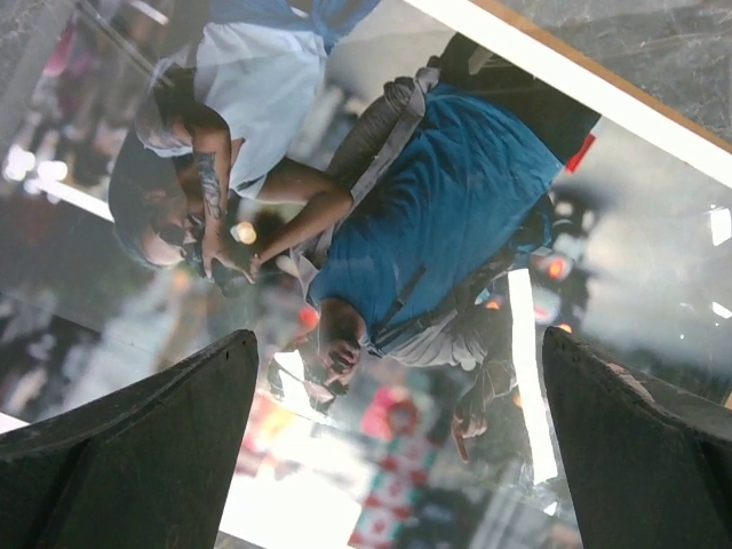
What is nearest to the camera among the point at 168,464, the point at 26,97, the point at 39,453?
the point at 39,453

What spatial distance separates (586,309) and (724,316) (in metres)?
0.08

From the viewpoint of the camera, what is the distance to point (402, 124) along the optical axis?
250mm

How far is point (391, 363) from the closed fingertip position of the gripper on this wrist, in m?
0.11

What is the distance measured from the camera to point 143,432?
86 mm

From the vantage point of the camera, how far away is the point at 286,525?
262 mm

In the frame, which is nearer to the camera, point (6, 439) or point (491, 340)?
point (6, 439)

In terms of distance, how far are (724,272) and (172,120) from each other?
0.30 m

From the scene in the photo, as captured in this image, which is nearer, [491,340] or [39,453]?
[39,453]

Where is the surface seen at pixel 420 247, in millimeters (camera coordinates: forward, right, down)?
(255, 28, -14)

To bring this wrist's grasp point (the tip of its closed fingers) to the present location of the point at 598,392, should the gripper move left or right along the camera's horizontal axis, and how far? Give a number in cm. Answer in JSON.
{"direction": "right", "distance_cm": 4.0}

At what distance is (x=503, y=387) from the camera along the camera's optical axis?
0.863ft

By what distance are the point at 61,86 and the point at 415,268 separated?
0.622ft

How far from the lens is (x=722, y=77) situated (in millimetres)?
258

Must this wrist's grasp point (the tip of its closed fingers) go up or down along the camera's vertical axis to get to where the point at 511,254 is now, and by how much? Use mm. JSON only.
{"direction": "up", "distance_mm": 30}

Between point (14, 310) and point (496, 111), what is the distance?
0.26 metres

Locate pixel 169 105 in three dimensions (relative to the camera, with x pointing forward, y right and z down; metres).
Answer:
(0.244, -0.094, -0.081)

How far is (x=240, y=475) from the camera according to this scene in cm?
25.9

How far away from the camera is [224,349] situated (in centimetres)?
12.4

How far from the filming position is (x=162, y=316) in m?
0.25

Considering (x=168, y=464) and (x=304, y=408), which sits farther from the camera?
(x=304, y=408)

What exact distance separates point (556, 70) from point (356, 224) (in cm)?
13.3

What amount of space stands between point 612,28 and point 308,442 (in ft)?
0.89

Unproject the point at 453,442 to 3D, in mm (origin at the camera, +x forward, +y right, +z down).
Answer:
(264, 48, 90)

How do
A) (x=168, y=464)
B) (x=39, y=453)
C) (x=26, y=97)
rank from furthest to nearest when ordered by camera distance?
(x=26, y=97) > (x=168, y=464) > (x=39, y=453)

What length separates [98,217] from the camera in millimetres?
247

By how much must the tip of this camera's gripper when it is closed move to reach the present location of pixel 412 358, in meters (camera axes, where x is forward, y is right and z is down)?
(0.110, 0.015, 0.025)
